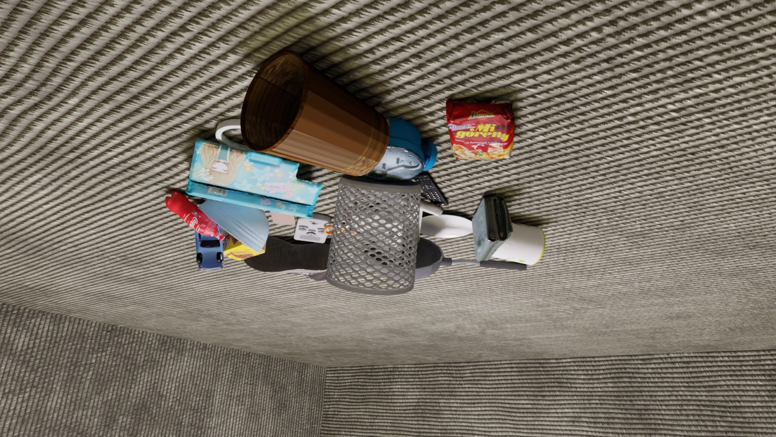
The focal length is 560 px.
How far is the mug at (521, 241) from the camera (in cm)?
117.7
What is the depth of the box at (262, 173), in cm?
99.2
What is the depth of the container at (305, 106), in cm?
75.3
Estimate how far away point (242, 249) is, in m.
1.224
